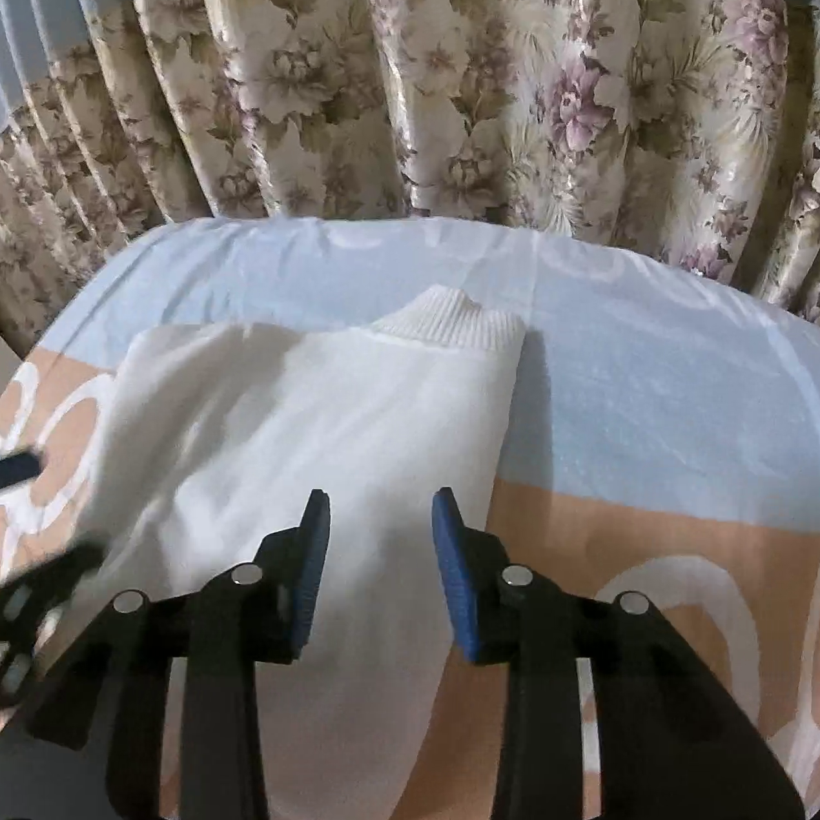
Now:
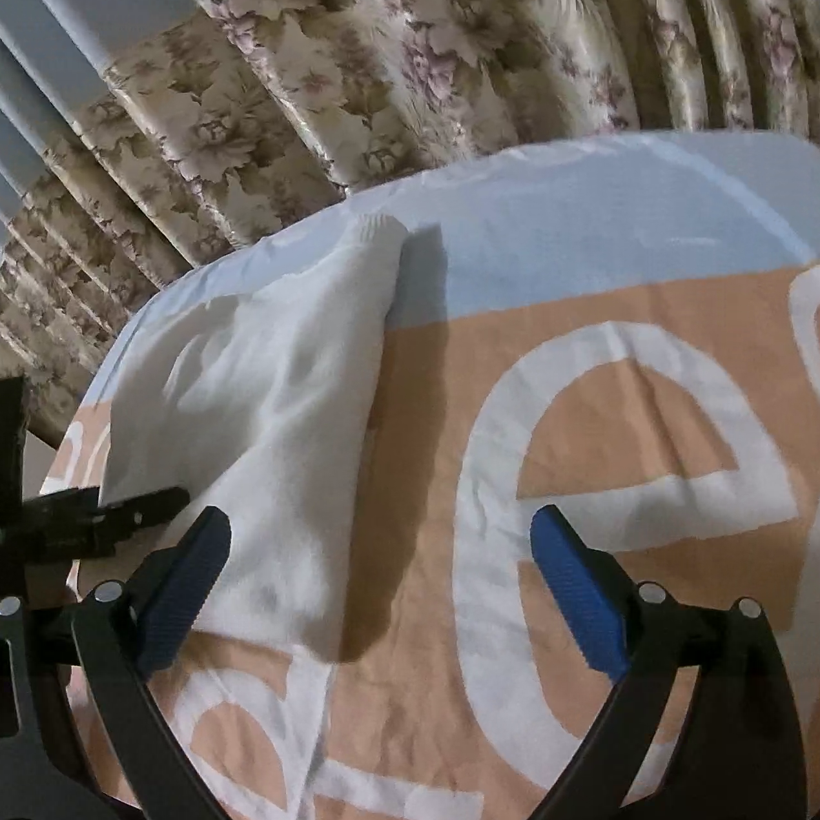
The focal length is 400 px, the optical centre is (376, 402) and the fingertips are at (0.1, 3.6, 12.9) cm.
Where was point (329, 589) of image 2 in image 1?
[388, 786]
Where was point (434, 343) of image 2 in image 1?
[535, 518]
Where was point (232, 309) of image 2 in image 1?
[282, 351]
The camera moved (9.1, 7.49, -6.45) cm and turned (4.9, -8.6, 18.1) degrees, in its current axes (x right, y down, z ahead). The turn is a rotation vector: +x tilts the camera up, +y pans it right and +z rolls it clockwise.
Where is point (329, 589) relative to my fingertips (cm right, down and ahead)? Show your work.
Match in image 1: (388, 786)
Lens distortion: too large to triangulate
Depth ~ 15.1 cm
Right of the camera ~ -1.9 cm
Down from the camera ~ 7.7 cm
From the fingertips = (right, down, depth) - fingertips = (-1.9, 7.7, 15.1) - (0.1, 3.6, 12.9) = (-2.0, 4.1, 2.2) cm
Between the fingers? no
